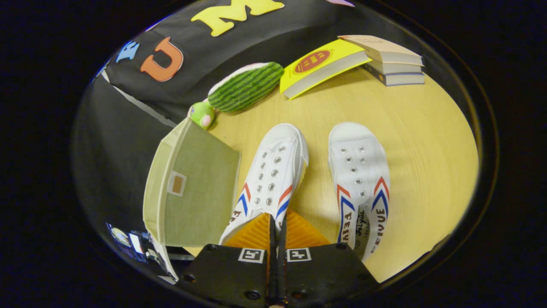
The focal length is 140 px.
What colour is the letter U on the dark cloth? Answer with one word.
Orange
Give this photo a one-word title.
Sneakers
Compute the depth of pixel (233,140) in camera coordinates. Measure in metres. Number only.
0.385
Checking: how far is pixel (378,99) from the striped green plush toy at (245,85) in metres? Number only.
0.359
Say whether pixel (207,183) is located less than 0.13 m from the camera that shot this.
Nope
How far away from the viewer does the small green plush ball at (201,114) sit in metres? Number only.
0.474
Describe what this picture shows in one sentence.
A gripper is over a pair of white shoes on a wooden surface, with an olive box, a striped green watermelon-like plush and some books around them.
